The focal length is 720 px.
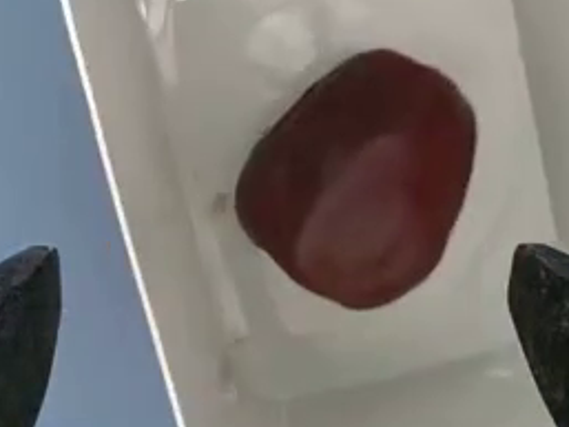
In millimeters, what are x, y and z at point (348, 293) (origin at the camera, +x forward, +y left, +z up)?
(209, -18, -22)

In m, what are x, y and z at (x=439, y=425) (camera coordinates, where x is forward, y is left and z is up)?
(0.255, -0.052, -0.072)

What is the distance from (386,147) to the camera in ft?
0.62

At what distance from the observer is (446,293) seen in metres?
0.26

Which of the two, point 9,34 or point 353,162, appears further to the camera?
point 9,34

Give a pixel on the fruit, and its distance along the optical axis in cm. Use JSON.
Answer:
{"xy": [361, 178], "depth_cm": 19.3}

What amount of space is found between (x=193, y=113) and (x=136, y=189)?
6.3 cm

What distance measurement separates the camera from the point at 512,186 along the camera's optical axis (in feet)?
0.84

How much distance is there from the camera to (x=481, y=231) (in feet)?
0.85

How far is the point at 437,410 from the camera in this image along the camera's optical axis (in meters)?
0.26

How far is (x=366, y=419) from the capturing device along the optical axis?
259 millimetres

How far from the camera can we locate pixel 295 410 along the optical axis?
263 mm

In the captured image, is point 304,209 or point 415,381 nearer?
point 304,209

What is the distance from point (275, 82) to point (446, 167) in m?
0.07

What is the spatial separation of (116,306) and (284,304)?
59 mm

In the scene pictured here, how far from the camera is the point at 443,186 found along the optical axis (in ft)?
0.66

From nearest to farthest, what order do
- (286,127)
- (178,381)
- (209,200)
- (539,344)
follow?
(539,344) < (178,381) < (286,127) < (209,200)

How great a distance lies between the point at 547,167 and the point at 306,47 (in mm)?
93
